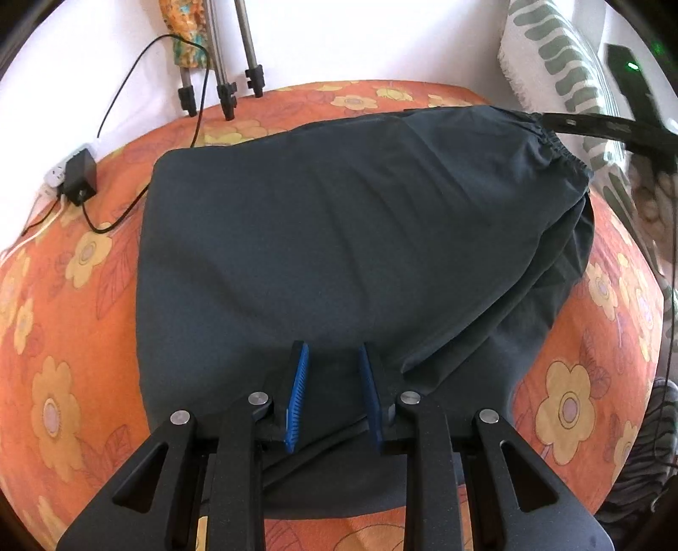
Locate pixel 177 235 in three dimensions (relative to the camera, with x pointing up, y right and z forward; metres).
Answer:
(0.028, -0.100, 0.139)

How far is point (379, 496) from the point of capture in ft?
0.262

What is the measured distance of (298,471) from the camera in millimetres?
86

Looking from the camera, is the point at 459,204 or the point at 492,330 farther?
the point at 459,204

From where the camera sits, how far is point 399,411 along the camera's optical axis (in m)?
0.072

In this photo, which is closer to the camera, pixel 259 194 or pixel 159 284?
pixel 159 284

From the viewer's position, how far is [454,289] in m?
0.131

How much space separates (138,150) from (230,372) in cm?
32.1

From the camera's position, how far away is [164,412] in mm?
92

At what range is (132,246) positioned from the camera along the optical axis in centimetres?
15.4

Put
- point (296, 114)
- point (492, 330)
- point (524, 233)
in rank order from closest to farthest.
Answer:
point (492, 330)
point (524, 233)
point (296, 114)

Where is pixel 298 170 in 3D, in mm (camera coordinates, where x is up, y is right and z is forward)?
(80, -27, 175)

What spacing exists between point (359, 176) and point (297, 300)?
3.95 inches

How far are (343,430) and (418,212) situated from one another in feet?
0.438

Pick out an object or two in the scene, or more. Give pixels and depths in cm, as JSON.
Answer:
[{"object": "folded dark pants", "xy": [339, 221], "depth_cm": 15.3}]

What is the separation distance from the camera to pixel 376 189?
16.7cm

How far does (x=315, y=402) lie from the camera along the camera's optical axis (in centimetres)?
10.2

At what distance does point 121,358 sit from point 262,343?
0.097 m
